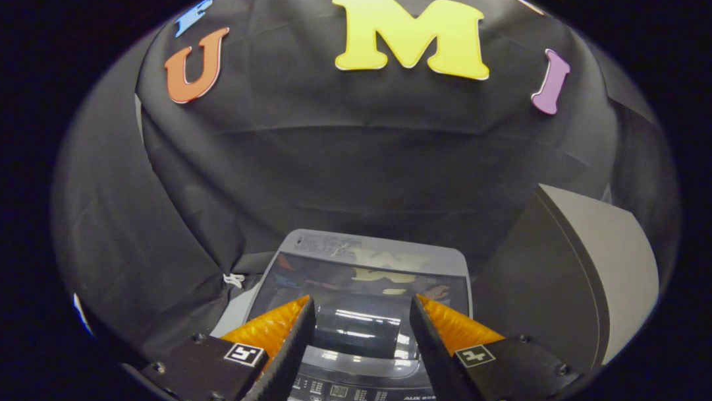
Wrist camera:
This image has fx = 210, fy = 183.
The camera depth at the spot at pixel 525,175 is 50 centimetres.
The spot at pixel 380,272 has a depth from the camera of 31 centimetres.
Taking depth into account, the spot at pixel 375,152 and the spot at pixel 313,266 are 36 centimetres apart.
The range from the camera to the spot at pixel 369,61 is 38 centimetres.
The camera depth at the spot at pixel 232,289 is 84 centimetres.
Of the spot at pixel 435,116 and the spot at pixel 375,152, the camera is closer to the spot at pixel 435,116.
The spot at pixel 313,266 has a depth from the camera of 33 centimetres.
